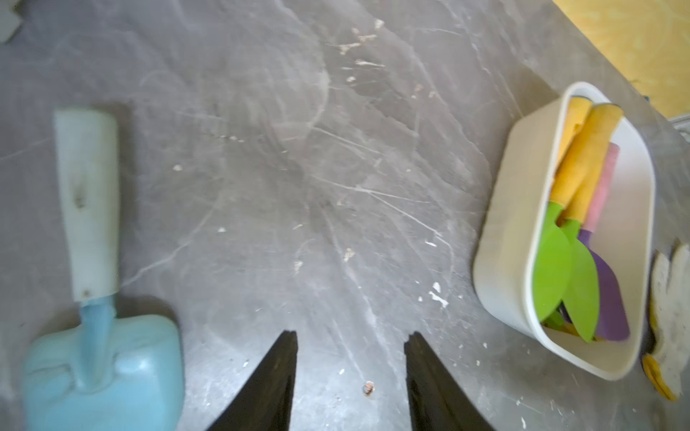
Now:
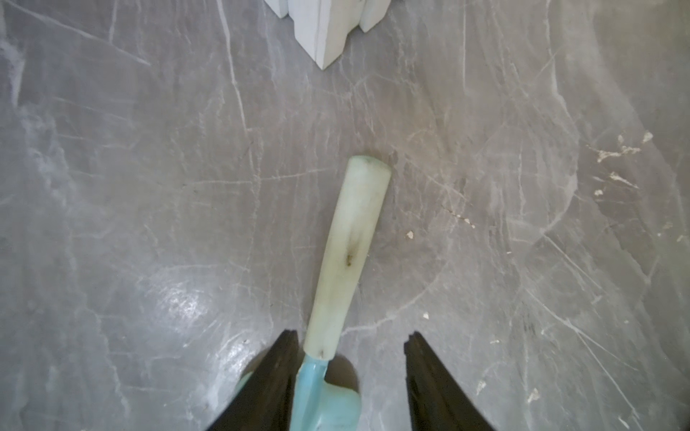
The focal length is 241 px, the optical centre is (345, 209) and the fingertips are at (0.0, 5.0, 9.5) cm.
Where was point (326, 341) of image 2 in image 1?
[87, 280]
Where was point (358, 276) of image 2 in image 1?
[105, 215]
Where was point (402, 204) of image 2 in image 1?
[158, 144]
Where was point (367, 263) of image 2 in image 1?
[138, 207]
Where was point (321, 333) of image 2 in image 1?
[79, 275]
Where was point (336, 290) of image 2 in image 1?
[76, 233]
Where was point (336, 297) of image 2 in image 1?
[78, 238]
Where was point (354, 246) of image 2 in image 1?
[81, 189]
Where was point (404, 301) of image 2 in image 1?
[194, 225]
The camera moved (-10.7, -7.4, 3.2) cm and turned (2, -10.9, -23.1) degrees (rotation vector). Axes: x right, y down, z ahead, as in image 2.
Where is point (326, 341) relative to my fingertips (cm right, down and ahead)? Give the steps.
Same point in image 1: (87, 280)
Lens distortion: small
Corrected for the turn = (87, 280) rotated by (-2, 10.9, 23.1) degrees = (161, 194)
Disparity in x = 161 − 326 = -165 px
Pixels from centre = 161 − 345 = -184 px
Depth = (focal length × move right − pixels from centre × move ahead) / disparity = (241 × (-10.7) − (-184) × 3.2) / (-165) = (-2578.7 − (-588.8)) / (-165) = -1989.9 / (-165) = 12.1 cm
Right of the camera ≈ -1.0 cm
Down from the camera ≈ 6.2 cm
Offset = (right, down, depth) − fingertips = (-1.0, 6.2, 12.1) − (0.0, 5.0, 9.5) = (-1.0, 1.2, 2.6) cm
Between the fingers? no
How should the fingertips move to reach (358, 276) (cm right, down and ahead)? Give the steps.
Same point in image 1: (105, 215)
Lens distortion: small
Corrected for the turn = (105, 215) rotated by (-2, 10.9, 23.1) degrees = (195, 149)
Disparity in x = 195 − 358 = -163 px
Pixels from centre = 195 − 345 = -150 px
Depth = (focal length × move right − pixels from centre × move ahead) / disparity = (241 × (-10.7) − (-150) × 3.2) / (-163) = (-2578.7 − (-480)) / (-163) = -2098.7 / (-163) = 12.9 cm
Right of the camera ≈ 0.7 cm
Down from the camera ≈ 3.4 cm
Offset = (right, down, depth) − fingertips = (0.7, 3.4, 12.9) − (0.0, 5.0, 9.5) = (0.7, -1.6, 3.4) cm
Between the fingers? no
